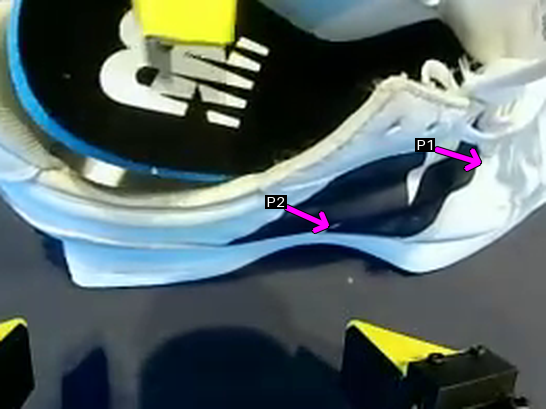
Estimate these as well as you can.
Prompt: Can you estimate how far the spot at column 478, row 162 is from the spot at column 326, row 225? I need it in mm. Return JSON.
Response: {"result_mm": 69}

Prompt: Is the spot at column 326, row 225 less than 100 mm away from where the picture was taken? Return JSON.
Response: {"result": false}

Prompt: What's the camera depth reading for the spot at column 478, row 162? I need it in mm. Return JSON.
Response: {"result_mm": 159}

